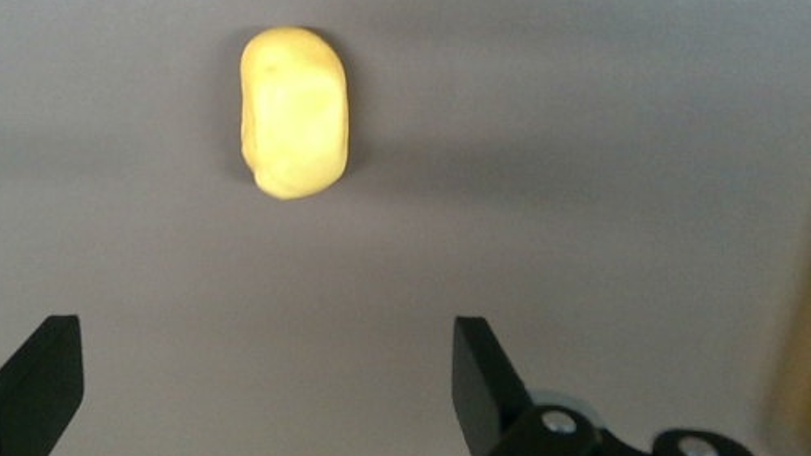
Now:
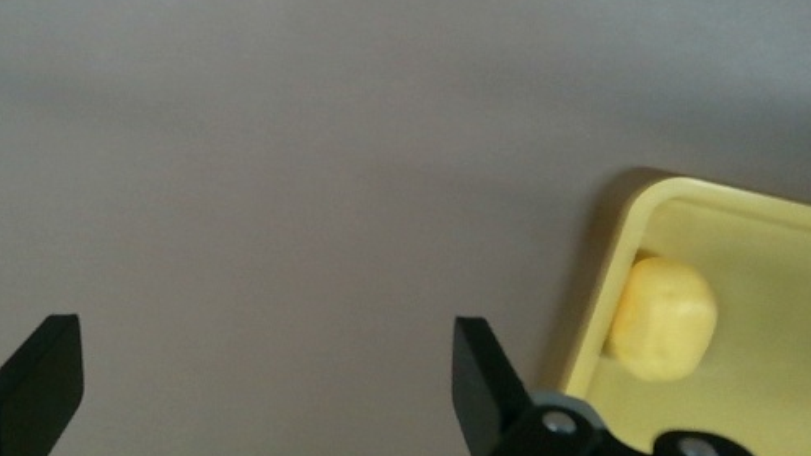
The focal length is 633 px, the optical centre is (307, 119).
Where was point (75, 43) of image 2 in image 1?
[117, 51]
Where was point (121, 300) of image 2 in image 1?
[225, 384]
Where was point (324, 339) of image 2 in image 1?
hidden
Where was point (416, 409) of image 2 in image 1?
hidden
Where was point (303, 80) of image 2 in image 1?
[451, 56]
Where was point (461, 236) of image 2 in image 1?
[675, 229]
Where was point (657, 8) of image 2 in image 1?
out of view
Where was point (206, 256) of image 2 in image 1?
[336, 309]
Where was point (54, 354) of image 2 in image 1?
on the gripper
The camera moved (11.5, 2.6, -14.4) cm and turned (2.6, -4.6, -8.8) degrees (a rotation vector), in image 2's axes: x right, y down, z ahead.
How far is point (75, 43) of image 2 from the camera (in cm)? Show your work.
Same point in image 1: (117, 51)
Lens distortion: small
With the camera's turn undone = (117, 51) rotated by (-2.6, 4.6, 8.8) degrees = (182, 57)
Parallax in x = 182 − 75 = 107 px
Pixels from centre = 182 − 307 = -125 px
Depth = (focal length × move right − pixels from centre × move ahead) / parallax = (633 × 11.5 − (-125) × (-14.4)) / 107 = (7279.5 − 1800) / 107 = 5479.5 / 107 = 51.2 cm
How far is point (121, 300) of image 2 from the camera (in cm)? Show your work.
Same point in image 1: (225, 384)
Lens distortion: small
With the camera's turn undone = (225, 384) rotated by (-2.6, 4.6, 8.8) degrees = (233, 403)
Parallax in x = 233 − 121 = 112 px
Pixels from centre = 233 − 307 = -74 px
Depth = (focal length × move right − pixels from centre × move ahead) / parallax = (633 × 11.5 − (-74) × (-14.4)) / 112 = (7279.5 − 1065.6) / 112 = 6213.9 / 112 = 55.5 cm
